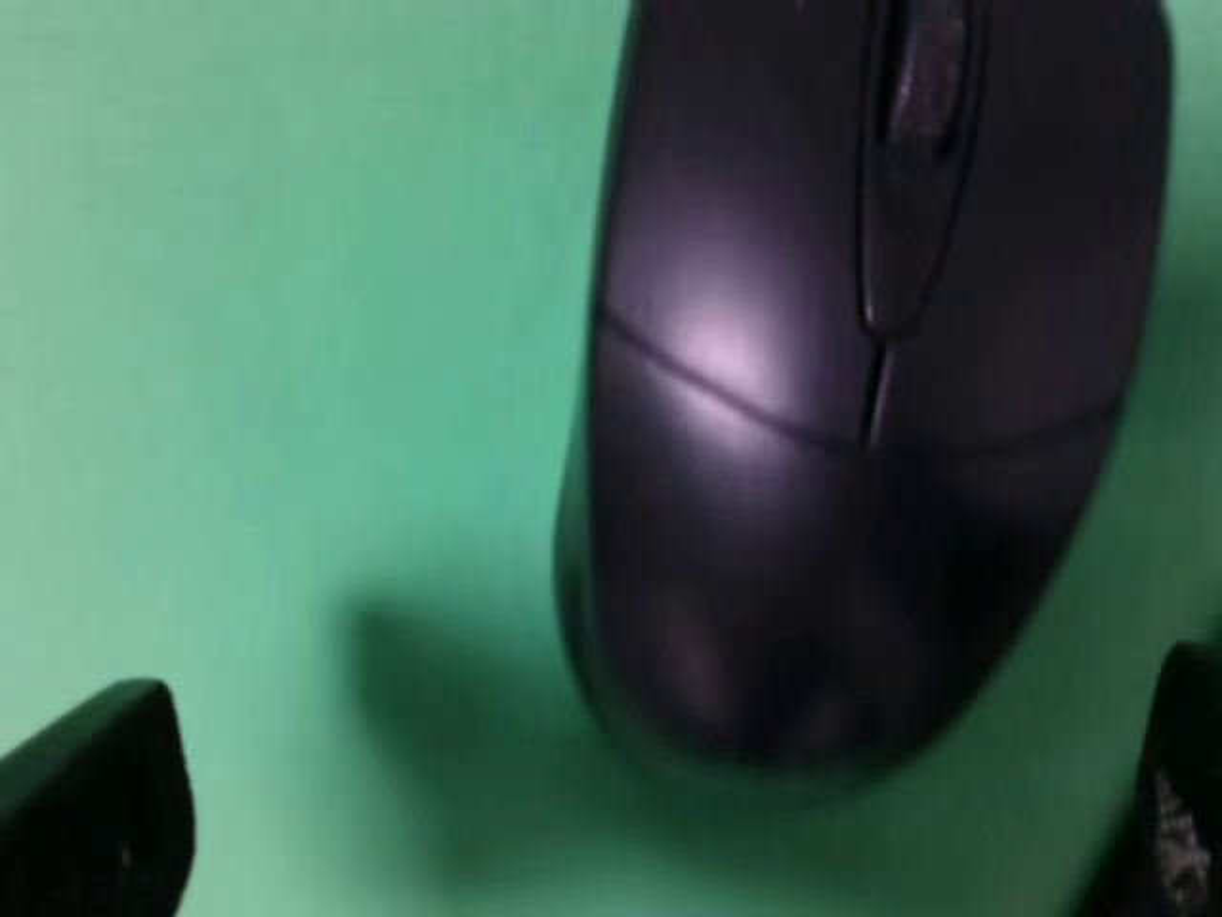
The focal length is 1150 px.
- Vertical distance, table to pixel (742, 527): 40 mm
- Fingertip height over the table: 32 mm
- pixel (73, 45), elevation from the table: 0 mm
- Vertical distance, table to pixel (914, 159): 37 mm
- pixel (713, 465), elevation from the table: 39 mm
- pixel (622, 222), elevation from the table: 32 mm
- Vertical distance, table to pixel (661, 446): 37 mm
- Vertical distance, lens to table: 146 mm
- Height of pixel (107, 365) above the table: 0 mm
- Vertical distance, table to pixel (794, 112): 35 mm
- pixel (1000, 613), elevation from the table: 37 mm
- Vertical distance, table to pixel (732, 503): 39 mm
